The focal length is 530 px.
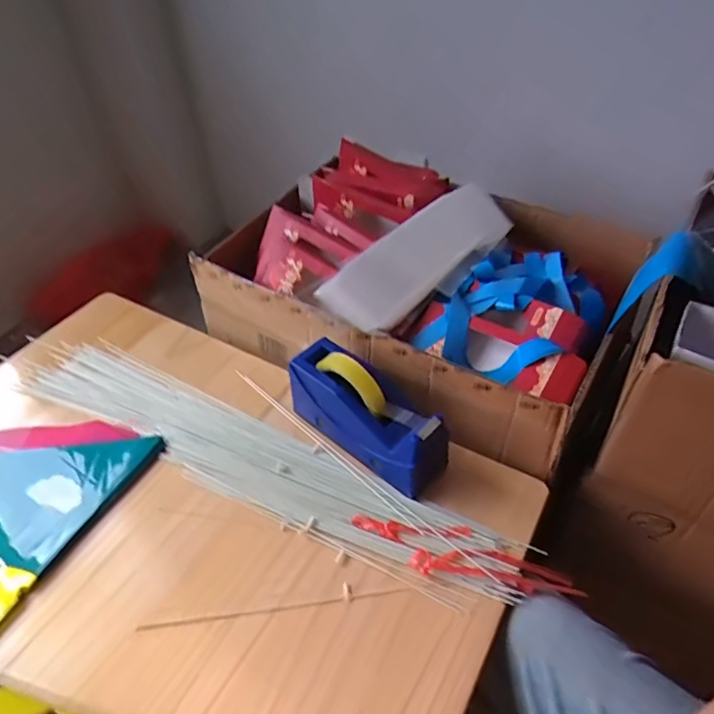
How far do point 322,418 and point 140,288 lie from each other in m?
1.373

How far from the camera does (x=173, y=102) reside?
1.914m

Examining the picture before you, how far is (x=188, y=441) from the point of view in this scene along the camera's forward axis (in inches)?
26.49

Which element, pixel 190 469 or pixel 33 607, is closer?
pixel 33 607

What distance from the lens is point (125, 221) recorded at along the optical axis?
1.691m

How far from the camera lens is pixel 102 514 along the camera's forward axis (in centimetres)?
61.6

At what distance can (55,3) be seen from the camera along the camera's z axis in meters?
1.868

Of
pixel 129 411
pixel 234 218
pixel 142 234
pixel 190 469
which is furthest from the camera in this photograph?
pixel 234 218

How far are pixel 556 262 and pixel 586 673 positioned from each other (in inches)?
20.50

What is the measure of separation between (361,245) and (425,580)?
0.472m

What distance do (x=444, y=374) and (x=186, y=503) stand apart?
1.107 ft

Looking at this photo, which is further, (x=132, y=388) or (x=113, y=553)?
(x=132, y=388)

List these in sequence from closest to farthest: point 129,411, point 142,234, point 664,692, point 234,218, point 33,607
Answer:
1. point 664,692
2. point 33,607
3. point 129,411
4. point 142,234
5. point 234,218

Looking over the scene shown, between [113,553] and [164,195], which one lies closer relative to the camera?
[113,553]

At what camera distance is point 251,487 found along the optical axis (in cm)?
62.1

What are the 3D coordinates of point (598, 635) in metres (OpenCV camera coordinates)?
(0.228, 0.263, 0.497)

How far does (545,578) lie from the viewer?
1.774 feet

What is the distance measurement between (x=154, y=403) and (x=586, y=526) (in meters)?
0.712

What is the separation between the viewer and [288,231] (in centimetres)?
78.8

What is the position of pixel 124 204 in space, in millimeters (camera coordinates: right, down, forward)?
(-738, -484, 1673)

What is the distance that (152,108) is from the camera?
1.973 m

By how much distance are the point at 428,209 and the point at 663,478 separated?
0.491 meters

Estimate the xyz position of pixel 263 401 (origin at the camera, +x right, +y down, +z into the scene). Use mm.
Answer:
(-128, 60, 721)
